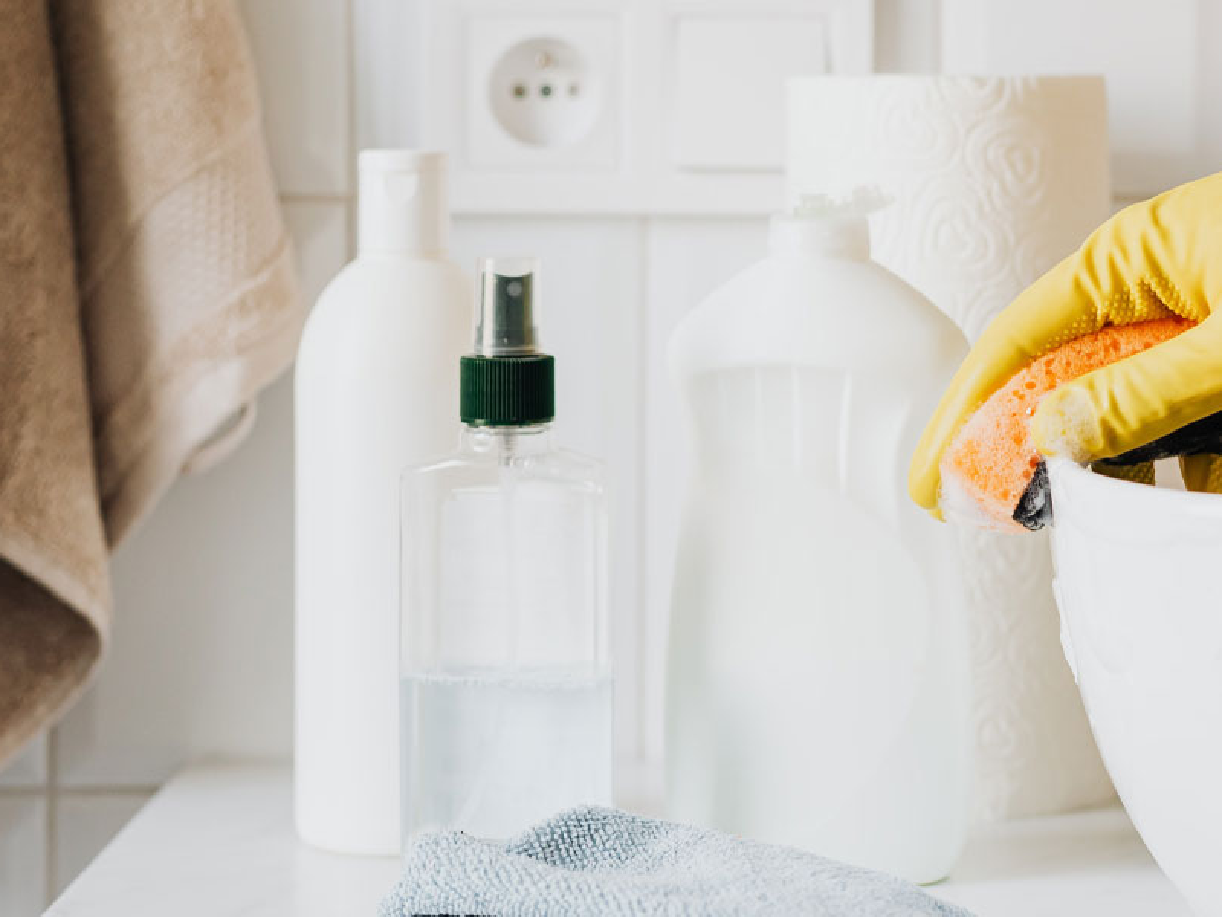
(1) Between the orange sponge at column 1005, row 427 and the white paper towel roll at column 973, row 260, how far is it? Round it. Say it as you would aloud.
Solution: seventeen centimetres
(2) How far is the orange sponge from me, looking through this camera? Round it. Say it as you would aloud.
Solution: fifty-four centimetres
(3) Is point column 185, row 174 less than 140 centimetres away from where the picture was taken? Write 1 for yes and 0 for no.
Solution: 1
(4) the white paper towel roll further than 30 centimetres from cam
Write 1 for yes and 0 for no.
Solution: 1
